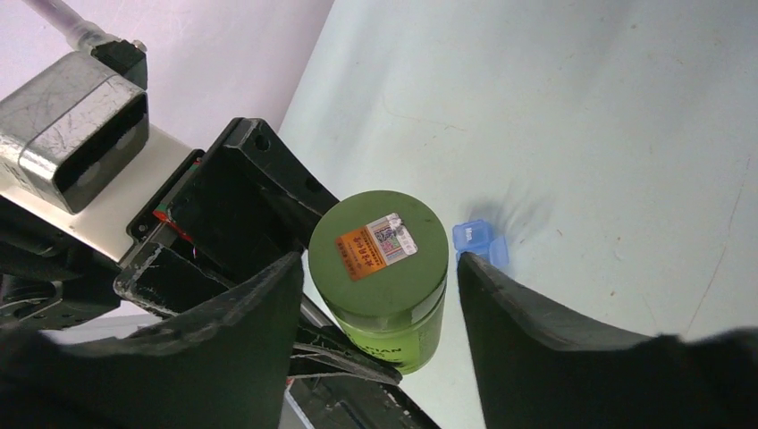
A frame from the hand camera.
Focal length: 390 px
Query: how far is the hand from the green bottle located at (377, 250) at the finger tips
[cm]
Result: 2 cm
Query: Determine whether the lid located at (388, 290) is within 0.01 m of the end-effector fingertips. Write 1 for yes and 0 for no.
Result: 0
